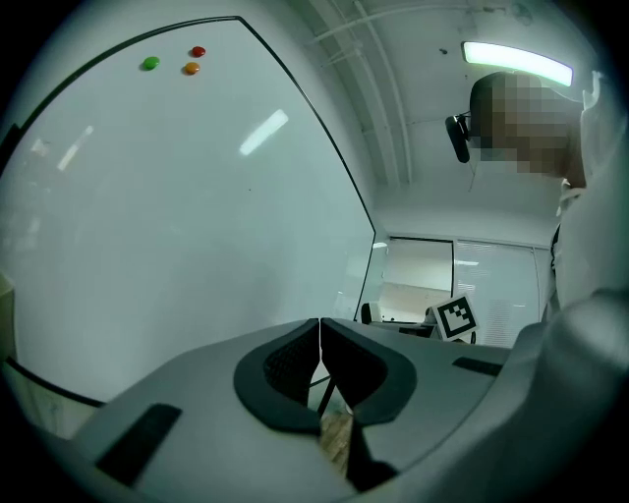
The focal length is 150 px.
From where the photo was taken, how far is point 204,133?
18.2 cm

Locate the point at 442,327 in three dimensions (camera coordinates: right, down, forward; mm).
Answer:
(194, 122, 171)

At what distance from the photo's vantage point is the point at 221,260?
9.30 inches

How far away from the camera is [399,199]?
2.173 m

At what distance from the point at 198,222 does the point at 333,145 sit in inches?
20.51

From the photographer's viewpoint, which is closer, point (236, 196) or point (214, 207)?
point (214, 207)

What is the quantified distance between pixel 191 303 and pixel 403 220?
244.8cm

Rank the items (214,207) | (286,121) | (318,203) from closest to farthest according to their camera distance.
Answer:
(214,207) < (286,121) < (318,203)

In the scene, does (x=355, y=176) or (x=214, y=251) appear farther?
(x=355, y=176)

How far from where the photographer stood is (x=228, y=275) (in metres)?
0.248

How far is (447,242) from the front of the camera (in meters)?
1.532

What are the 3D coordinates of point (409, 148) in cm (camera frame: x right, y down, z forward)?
(127.7, -136.9, 161.6)

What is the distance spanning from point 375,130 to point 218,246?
2.226 metres

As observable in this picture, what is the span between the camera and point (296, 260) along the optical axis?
0.388 m

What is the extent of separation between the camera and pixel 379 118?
1349mm

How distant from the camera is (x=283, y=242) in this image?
349mm

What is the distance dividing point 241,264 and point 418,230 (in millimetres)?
2298

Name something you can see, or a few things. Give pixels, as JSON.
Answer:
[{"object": "board", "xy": [166, 215]}]
